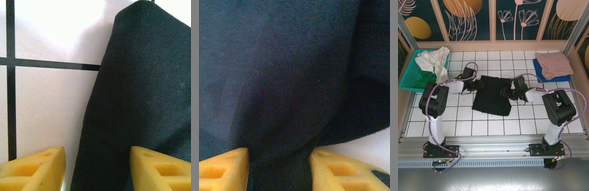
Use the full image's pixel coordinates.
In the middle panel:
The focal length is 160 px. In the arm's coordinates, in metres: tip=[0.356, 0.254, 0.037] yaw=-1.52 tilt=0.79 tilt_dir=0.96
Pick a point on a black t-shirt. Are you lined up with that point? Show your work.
Black t-shirt: at (265, 80)
Going straight down, the gripper lands at: (276, 155)
Error right in the image ≈ -0.003 m
Error up in the image ≈ 0.044 m
Image right, in the arm's axes = (cos(yaw), sin(yaw)) = (cos(-1.52), sin(-1.52)) = (0.051, -0.999)
Image up, in the arm's axes = (-sin(yaw), cos(yaw)) = (0.999, 0.051)
Move = error right × image right + error up × image up = -0.003 × (0.051, -0.999) + 0.044 × (0.999, 0.051) = (0.044, 0.005) m
Target = tip + move = (0.356, 0.254) + (0.044, 0.005) = (0.400, 0.259) m
Distance to move = √(0.044² + 0.005²) = 0.044 m
Lined up (within 0.02 m)? 0.044 ≥ 0.02, so no
